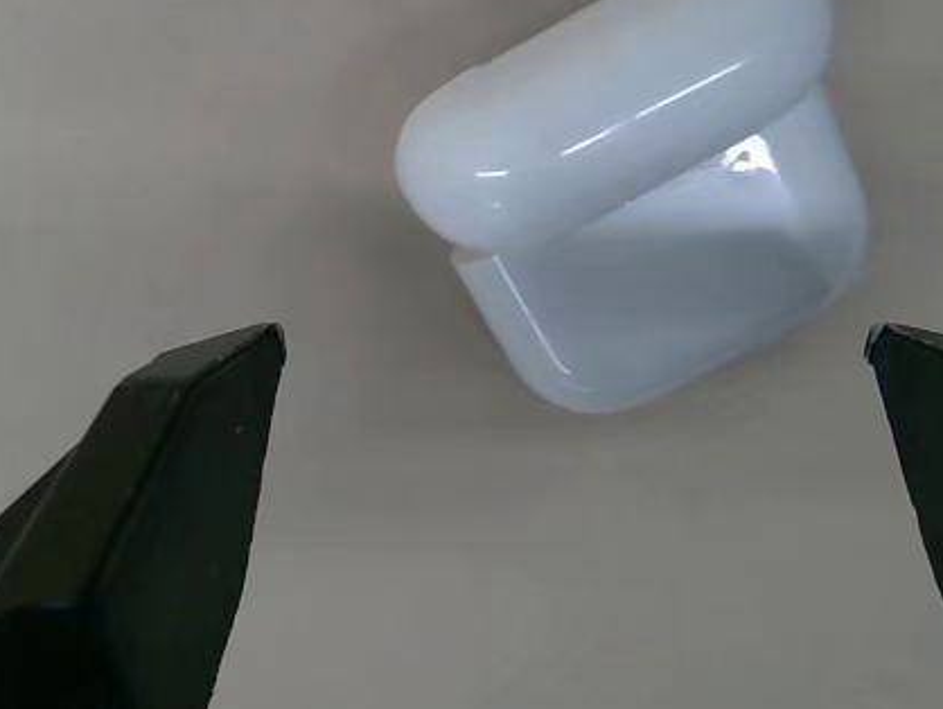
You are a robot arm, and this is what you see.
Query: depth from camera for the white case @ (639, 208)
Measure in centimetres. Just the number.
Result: 10.0
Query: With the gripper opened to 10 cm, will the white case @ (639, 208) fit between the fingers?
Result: yes
